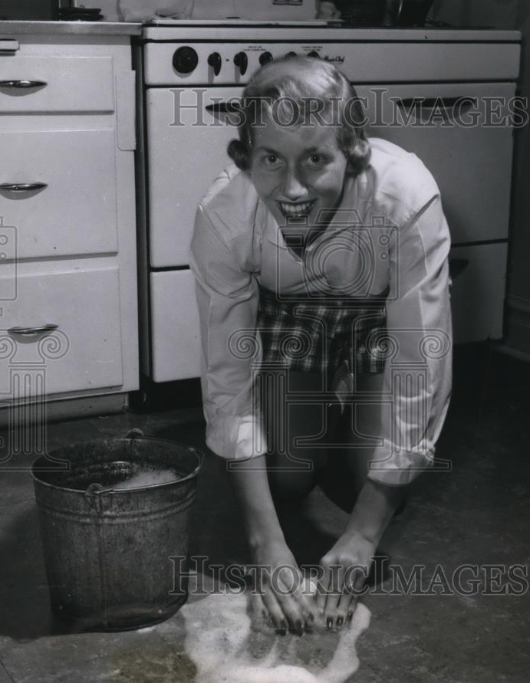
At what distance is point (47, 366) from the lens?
1.45 metres

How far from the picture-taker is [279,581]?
1249mm

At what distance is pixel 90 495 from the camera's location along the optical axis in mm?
1186

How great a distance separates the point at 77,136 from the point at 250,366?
541mm

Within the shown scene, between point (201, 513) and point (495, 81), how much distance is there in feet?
2.35

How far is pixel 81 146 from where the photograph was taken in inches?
62.1

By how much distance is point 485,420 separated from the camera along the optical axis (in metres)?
1.34

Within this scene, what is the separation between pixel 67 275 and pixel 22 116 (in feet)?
0.90

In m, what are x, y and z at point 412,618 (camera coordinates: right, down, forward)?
(0.19, 0.37, 1.25)

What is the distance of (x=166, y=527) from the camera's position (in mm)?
1239

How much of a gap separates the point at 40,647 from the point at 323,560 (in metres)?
0.38

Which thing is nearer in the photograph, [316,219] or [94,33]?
[316,219]

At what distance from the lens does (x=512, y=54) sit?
3.90 ft

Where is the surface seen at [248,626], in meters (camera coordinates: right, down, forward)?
(-0.02, 0.37, 1.22)

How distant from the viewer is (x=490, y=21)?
123 cm

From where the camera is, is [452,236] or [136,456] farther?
[452,236]

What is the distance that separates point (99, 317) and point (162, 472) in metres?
0.42

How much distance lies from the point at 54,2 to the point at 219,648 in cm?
109

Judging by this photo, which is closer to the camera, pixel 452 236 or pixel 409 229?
pixel 409 229

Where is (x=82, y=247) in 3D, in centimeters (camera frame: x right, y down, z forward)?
(-32, -16, 164)

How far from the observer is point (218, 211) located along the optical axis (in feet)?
4.15
